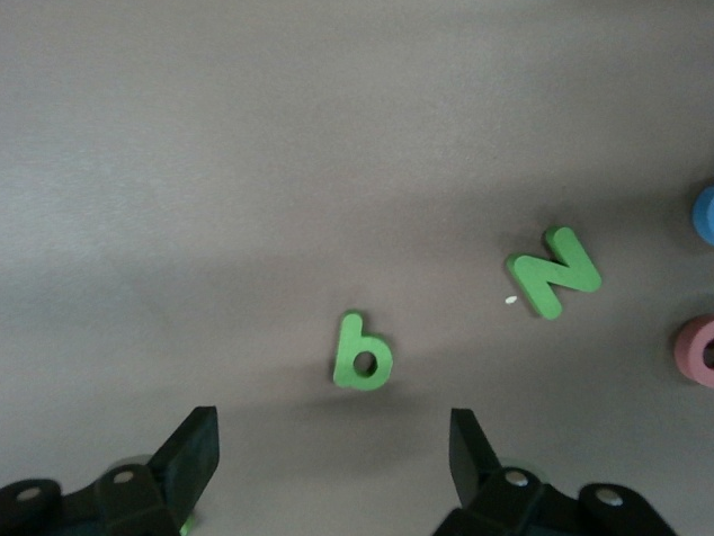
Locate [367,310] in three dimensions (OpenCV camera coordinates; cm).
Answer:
(0.5, 1.8, 19.0)

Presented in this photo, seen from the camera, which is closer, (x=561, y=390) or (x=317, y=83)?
(x=317, y=83)

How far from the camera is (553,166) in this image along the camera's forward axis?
18.5 cm

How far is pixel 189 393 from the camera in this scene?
7.54 inches

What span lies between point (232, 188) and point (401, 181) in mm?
70

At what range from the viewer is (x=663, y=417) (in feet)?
0.664

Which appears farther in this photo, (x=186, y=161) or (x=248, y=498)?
(x=248, y=498)

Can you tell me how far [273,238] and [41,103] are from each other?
0.105 meters

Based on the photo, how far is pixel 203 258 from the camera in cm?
18.4

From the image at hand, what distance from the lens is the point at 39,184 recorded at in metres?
0.177

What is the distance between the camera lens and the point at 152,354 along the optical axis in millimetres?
189

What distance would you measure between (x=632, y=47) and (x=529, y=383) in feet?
0.490

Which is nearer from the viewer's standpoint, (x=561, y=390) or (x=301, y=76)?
(x=301, y=76)

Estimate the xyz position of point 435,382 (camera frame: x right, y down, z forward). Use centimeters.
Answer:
(3.5, 5.1, 19.6)

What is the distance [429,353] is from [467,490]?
2.96 inches

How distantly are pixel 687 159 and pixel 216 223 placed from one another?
0.668ft

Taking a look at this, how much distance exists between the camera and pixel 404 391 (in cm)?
19.6

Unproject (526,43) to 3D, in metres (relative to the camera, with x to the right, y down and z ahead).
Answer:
(0.069, -0.092, 0.177)

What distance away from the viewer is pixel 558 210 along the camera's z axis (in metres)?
0.187

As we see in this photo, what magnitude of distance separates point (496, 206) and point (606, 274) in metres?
0.059

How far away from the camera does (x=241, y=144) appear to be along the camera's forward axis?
0.585 ft
